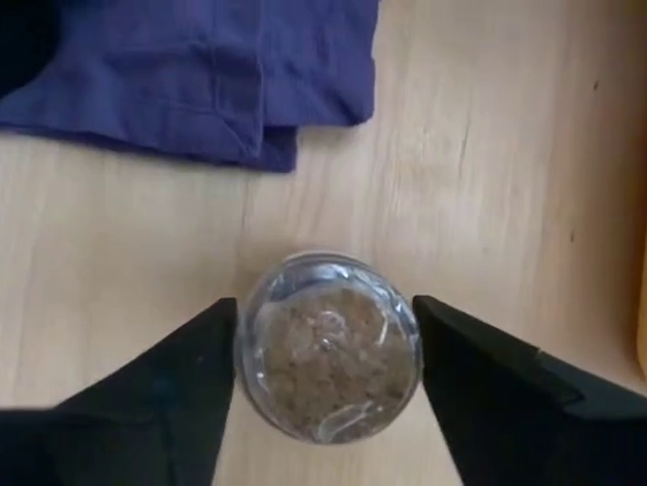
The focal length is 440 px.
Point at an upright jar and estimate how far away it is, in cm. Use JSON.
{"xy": [325, 347], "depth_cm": 9.0}
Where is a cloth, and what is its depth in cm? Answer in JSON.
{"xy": [148, 68], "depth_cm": 12.9}
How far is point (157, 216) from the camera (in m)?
0.14
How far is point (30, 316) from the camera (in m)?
0.15
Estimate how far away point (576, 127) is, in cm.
13.7
